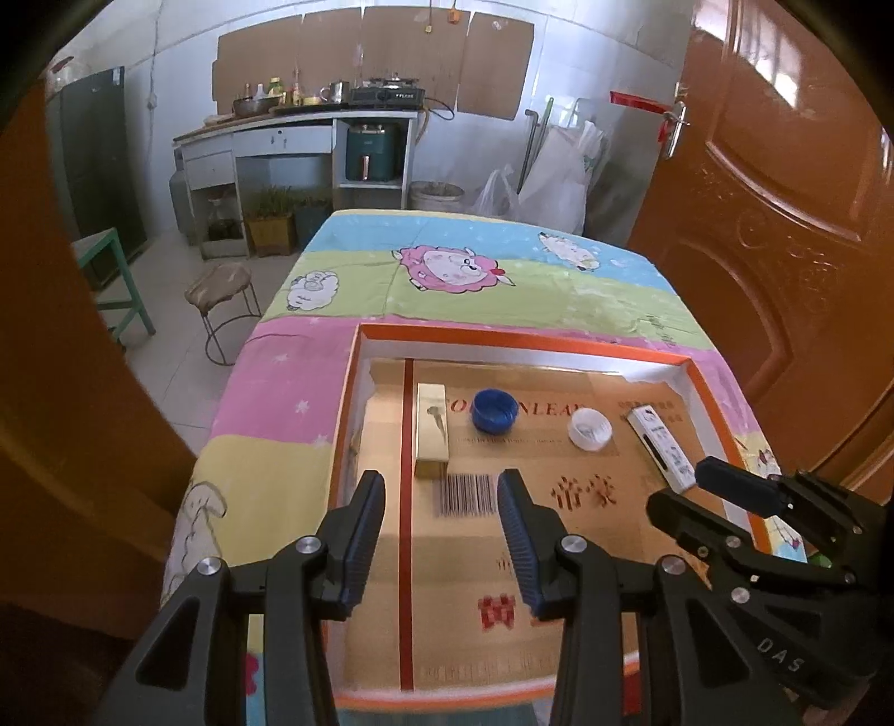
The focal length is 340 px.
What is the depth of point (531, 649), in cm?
13.8
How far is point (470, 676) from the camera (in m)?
0.127
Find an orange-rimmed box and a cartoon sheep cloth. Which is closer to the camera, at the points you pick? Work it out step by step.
Orange-rimmed box: at (442, 634), depth ≈ 14.1 cm
Cartoon sheep cloth: at (436, 268), depth ≈ 36.0 cm
Compare the depths: 14.1 < 36.0
Closer: orange-rimmed box
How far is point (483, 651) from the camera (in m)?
0.137
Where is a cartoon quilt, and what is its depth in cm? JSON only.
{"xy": [258, 492], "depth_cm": 17.5}
